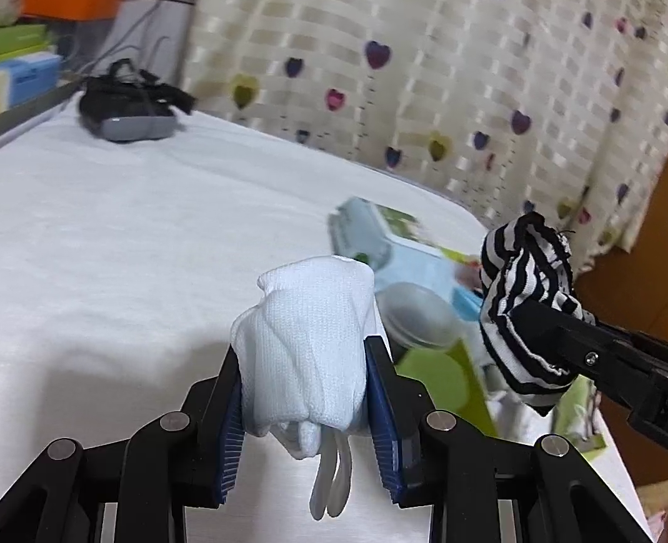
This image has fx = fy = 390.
Operator: I want to know how far the white bed at (x=57, y=273) is from the surface at (x=62, y=264). Give it in mm. Leave out the unit.
Robot: 12
Operator: Please tell me the depth of the white bed at (x=57, y=273) as seen from the camera. Give it in mm. Leave out the unit.
Robot: 241
Operator: Which is closest to the camera between the surface at (x=39, y=297) and the bundled white sock at (x=307, y=355)?
Robot: bundled white sock at (x=307, y=355)
Operator: Compute the depth of the surface at (x=312, y=170) in camera coordinates. Give it in mm. Leave out the unit.
Robot: 576
